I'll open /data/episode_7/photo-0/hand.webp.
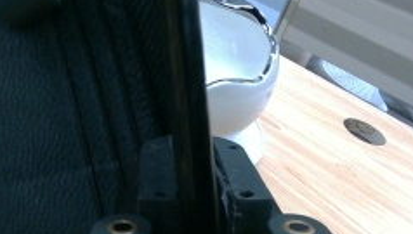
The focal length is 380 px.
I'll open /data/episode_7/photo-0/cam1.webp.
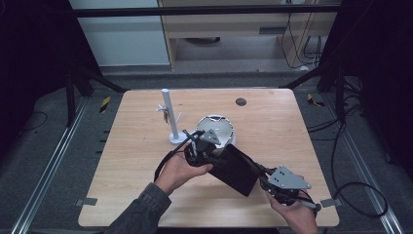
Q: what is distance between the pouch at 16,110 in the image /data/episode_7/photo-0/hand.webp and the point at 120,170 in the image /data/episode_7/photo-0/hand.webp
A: About 0.041 m, straight-line.
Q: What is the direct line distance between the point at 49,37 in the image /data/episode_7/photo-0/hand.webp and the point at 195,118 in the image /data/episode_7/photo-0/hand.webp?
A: It comes to 0.073 m.
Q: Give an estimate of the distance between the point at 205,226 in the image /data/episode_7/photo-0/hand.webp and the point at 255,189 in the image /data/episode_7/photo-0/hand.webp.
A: Just about 0.013 m.
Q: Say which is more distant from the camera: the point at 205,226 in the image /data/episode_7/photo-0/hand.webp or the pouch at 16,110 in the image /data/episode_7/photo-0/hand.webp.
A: The pouch at 16,110 in the image /data/episode_7/photo-0/hand.webp is the farther one.
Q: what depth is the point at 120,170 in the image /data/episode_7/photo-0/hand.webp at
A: Looks like 0.127 m.
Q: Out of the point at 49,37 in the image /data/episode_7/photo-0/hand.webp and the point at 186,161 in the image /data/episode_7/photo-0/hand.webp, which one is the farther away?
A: The point at 49,37 in the image /data/episode_7/photo-0/hand.webp is the farther one.
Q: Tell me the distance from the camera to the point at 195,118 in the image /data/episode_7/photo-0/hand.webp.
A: Maybe 0.075 m.
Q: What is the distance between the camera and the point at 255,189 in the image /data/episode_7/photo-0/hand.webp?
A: Roughly 0.080 m.
